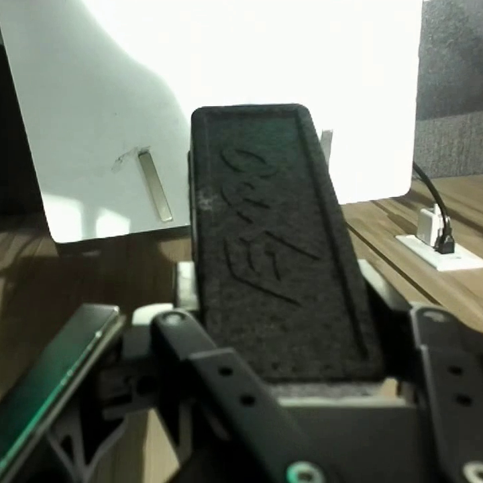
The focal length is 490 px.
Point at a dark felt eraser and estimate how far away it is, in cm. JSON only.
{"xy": [267, 229], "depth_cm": 15.5}
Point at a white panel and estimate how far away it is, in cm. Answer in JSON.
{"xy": [164, 61], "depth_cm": 36.8}
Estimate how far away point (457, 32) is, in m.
0.414
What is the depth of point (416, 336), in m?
0.114
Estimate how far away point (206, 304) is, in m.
0.139
